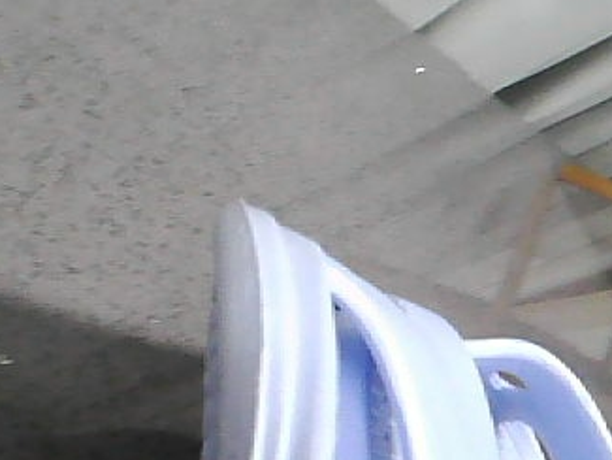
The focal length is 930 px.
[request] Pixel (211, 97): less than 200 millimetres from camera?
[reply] no
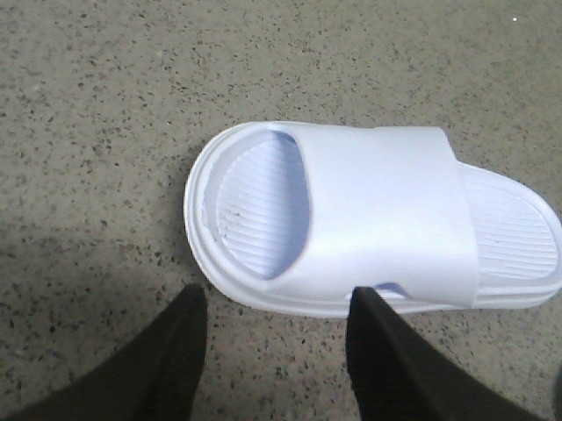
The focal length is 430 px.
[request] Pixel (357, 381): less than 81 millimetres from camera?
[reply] no
